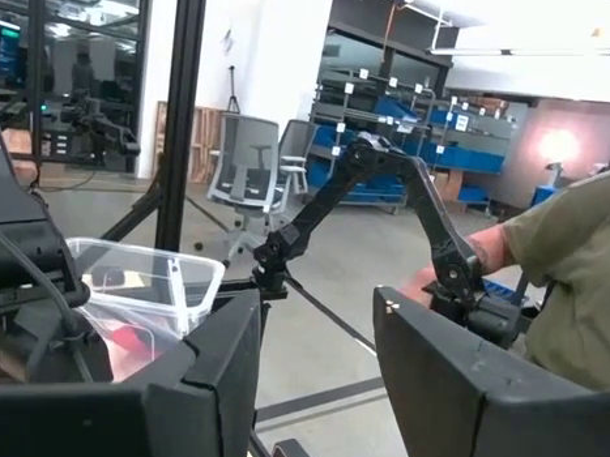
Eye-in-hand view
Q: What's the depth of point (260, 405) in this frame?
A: 1.850 metres
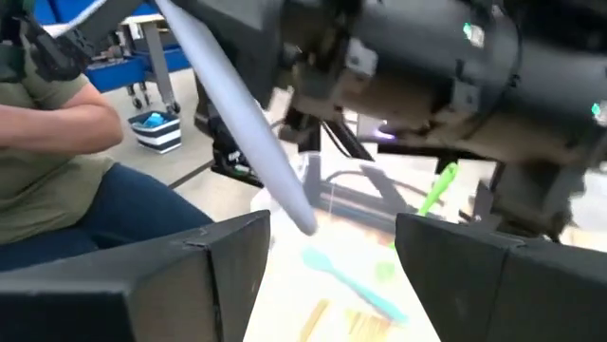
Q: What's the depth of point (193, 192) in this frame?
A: 2.057 metres
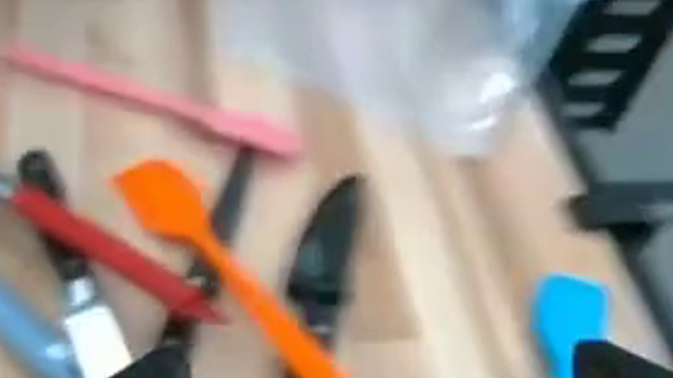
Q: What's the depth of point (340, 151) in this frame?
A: 0.514 metres
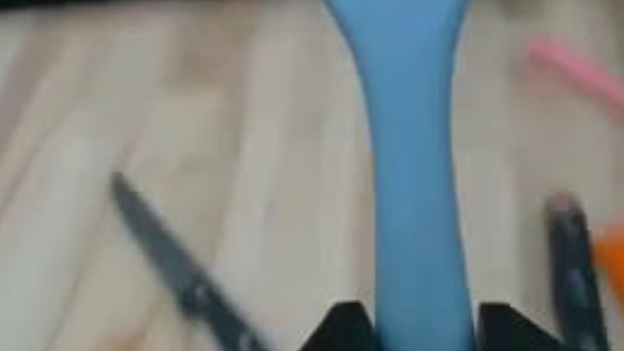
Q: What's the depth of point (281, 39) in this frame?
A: 0.531 metres
